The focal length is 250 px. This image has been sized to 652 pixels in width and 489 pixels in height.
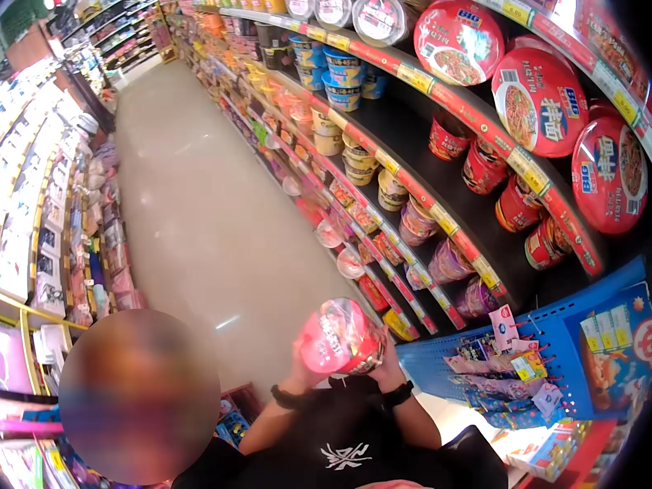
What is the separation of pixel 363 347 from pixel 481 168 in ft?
1.634

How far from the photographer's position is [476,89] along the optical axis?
0.322 metres

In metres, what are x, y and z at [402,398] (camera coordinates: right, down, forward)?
(0.165, 0.317, 0.430)

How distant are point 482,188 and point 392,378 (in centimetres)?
51.8

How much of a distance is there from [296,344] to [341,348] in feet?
0.308

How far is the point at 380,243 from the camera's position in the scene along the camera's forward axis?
1031mm

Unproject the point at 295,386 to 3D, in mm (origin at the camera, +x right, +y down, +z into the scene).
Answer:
(-52, 268, 415)

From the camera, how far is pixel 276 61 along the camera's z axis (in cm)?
78.2

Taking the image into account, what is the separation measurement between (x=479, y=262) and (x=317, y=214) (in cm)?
101.9

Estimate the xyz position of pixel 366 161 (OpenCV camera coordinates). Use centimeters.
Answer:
(13.9, -27.8, 80.2)

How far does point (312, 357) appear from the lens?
0.389 meters

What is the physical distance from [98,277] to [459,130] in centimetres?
204.6

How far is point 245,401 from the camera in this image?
1.062m

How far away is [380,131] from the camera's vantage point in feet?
2.812

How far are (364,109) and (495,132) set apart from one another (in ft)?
1.930

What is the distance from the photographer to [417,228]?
71.9 cm

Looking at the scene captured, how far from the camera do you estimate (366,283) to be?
4.449 ft

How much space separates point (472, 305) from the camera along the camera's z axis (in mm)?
602
